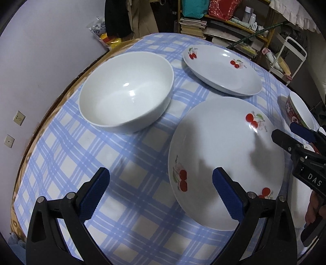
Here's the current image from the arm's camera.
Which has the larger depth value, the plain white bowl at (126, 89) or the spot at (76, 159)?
the plain white bowl at (126, 89)
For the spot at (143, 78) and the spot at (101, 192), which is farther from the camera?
the spot at (143, 78)
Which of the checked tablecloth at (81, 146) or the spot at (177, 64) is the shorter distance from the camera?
the checked tablecloth at (81, 146)
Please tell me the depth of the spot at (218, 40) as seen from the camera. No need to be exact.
69 centimeters
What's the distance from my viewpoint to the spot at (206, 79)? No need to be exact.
19 centimeters
